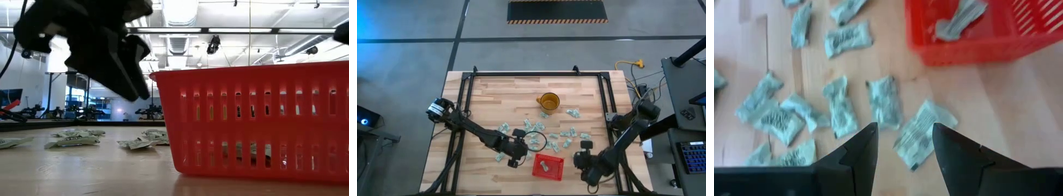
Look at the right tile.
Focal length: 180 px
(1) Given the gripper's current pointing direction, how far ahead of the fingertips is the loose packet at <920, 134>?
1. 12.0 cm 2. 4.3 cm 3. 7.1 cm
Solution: 2.
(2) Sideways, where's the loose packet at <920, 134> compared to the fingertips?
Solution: 1.7 cm to the right
